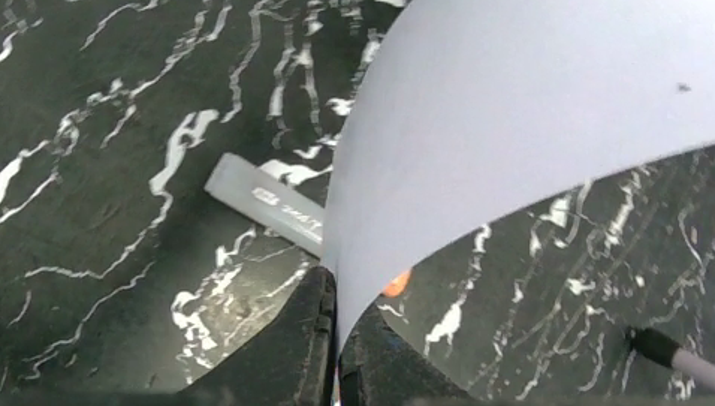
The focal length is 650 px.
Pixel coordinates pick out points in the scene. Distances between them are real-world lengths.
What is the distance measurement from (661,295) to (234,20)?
13.12 inches

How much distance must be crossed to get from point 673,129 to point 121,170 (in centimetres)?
28.0

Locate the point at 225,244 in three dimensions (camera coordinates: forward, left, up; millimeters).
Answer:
(325, 67, -21)

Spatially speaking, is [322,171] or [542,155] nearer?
[542,155]

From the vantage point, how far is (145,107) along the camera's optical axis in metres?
0.317

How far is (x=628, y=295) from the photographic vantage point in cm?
43.2

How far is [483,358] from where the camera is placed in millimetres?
379

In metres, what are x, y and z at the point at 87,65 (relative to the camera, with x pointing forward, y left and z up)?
(0.309, 0.130, 0.066)

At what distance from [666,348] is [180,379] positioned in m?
0.298

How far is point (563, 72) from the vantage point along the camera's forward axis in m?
0.082

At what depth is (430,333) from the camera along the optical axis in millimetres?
366

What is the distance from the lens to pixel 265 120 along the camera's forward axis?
0.343 metres

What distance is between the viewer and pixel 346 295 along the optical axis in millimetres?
118

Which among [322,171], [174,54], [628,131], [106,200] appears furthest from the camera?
[322,171]

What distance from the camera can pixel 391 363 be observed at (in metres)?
0.091

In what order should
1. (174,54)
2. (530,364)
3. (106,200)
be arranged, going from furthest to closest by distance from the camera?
(530,364) → (174,54) → (106,200)

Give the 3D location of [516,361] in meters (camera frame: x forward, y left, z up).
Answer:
(0.388, -0.095, -0.095)

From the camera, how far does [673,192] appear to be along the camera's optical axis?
462 mm

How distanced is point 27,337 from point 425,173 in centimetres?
25.3

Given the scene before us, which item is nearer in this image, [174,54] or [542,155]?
[542,155]

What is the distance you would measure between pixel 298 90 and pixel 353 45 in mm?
45

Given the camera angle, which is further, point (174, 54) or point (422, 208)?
point (174, 54)

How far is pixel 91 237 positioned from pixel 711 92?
0.282 m
